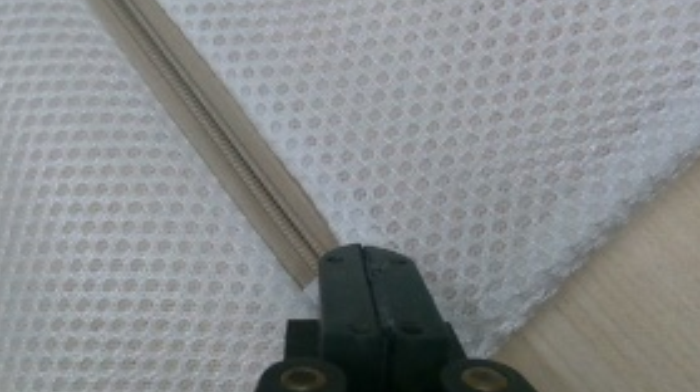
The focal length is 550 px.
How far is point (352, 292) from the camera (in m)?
0.08
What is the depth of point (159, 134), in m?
0.13
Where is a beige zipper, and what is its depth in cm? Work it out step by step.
Location: (212, 121)
Opposite edges: (178, 127), (226, 91)
Span in pixels = √((226 − 178)² + (127 − 91)²) = 60 px
True span ≈ 1.4 cm
Distance from the camera = focal length × true span ÷ span in pixels = 550 × 1.4 ÷ 60 = 12.8 cm
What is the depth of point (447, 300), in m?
0.09
